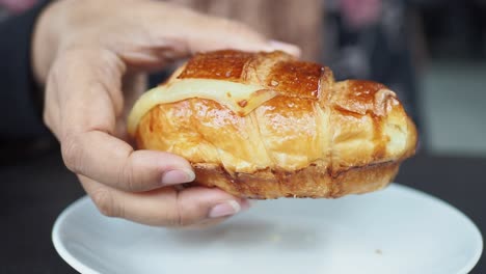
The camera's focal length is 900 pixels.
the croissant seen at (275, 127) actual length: 10.9 centimetres
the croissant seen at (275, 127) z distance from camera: 33.8 centimetres
